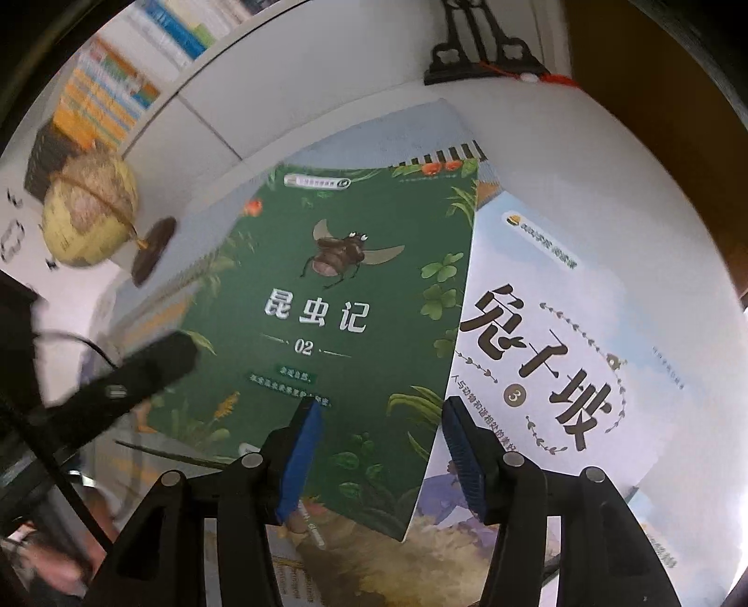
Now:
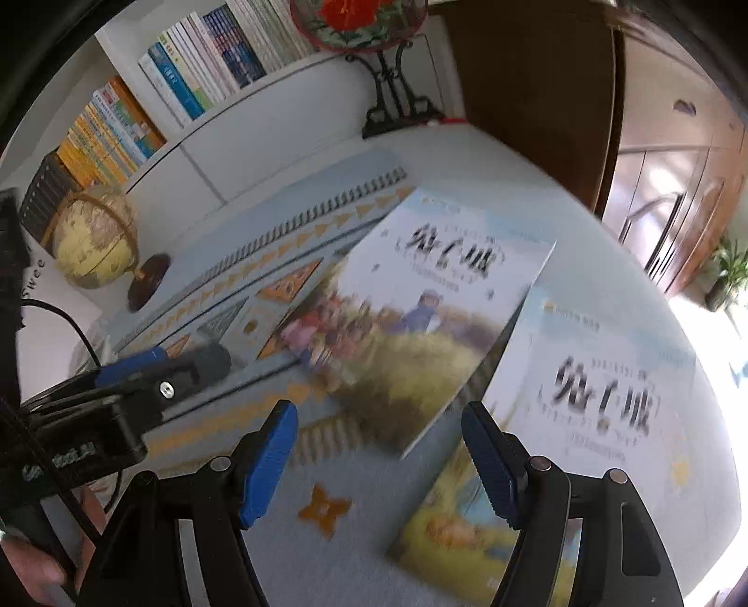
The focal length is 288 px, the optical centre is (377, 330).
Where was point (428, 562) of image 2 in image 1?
out of view
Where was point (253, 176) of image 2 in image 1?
[275, 126]
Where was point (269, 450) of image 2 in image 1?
on the gripper
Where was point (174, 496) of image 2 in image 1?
on the gripper
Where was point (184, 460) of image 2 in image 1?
hidden
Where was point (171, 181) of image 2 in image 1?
[174, 136]
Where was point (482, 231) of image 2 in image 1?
[604, 328]
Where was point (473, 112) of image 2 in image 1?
[583, 76]
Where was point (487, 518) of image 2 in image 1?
out of view
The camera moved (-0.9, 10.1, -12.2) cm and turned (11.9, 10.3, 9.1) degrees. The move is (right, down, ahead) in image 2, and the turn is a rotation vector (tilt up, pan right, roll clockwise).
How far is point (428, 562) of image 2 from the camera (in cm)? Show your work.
In image 1: out of view, so can't triangulate
Estimated depth: about 13.8 cm
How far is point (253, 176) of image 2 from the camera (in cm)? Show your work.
In image 1: (275, 126)
Lens distortion: too large to triangulate
Estimated depth: about 46.3 cm
